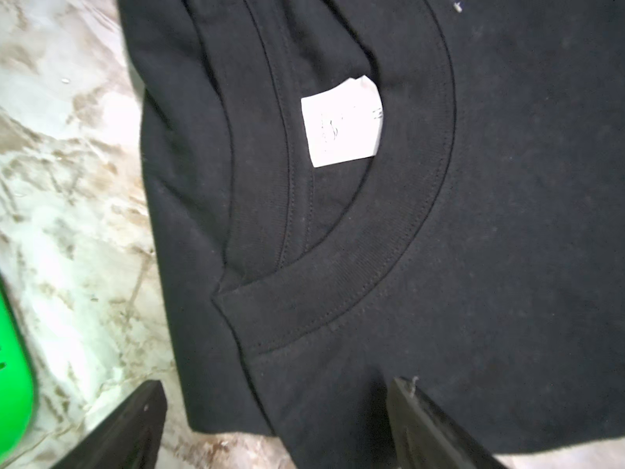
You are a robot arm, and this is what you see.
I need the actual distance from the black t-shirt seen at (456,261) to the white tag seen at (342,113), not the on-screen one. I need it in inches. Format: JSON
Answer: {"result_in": 3.0}
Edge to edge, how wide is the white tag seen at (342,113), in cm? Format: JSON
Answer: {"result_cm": 3.5}
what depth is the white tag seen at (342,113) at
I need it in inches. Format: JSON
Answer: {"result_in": 4.7}
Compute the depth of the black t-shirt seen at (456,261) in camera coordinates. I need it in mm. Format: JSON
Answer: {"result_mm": 107}
